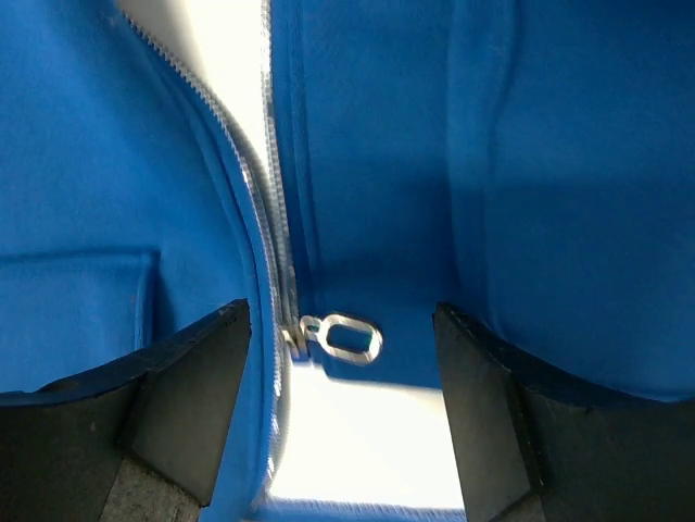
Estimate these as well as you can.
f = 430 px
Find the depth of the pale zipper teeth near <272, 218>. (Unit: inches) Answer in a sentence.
The pale zipper teeth near <272, 218> appears at a camera distance of 6.0 in.
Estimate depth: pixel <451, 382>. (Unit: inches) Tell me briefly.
The distance from the camera to pixel <451, 382> is 4.9 in.
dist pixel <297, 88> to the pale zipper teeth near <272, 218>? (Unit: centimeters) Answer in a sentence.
The direct distance between pixel <297, 88> and the pale zipper teeth near <272, 218> works out to 4.5 cm.
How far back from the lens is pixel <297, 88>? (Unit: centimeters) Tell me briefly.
Pixel <297, 88> lies at roughly 13.5 cm from the camera.
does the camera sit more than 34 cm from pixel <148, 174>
No.
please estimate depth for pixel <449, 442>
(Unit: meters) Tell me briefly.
Measured from the camera, pixel <449, 442> is 0.178 m away.
